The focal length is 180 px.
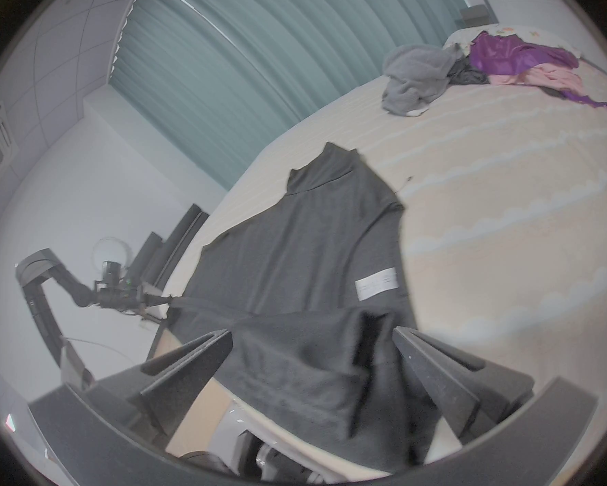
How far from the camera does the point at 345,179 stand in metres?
0.265

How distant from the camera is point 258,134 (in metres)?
1.657

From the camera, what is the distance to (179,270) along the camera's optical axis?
0.749 metres

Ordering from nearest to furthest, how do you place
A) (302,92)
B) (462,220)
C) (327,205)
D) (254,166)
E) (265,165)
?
(462,220) → (327,205) → (265,165) → (254,166) → (302,92)

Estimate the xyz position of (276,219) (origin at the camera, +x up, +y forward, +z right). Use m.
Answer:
(0.044, 0.333, -0.052)

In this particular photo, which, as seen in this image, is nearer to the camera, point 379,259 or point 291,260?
point 379,259

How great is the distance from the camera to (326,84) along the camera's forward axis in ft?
3.654

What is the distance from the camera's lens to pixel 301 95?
1.235m

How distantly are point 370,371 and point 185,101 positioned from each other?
8.202ft

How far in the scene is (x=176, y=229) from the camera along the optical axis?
6.460ft

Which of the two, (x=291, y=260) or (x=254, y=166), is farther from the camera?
(x=254, y=166)

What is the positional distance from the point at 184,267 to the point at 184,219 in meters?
1.740

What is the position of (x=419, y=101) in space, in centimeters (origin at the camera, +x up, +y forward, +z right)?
(27.7, 24.9, 22.5)

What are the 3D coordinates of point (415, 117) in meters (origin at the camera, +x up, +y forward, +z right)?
(0.235, 0.253, 0.207)

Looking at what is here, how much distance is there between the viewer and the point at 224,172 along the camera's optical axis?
89.70 inches

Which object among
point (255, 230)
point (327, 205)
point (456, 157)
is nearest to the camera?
point (456, 157)

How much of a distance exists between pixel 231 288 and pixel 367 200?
10.24 inches

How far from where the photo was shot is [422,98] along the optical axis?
251mm

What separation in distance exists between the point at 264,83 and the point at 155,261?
2.213 m

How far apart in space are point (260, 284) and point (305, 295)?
8.7 cm

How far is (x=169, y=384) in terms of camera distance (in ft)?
0.137

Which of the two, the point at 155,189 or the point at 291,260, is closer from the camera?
the point at 291,260

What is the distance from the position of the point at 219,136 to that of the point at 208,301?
2.148 m
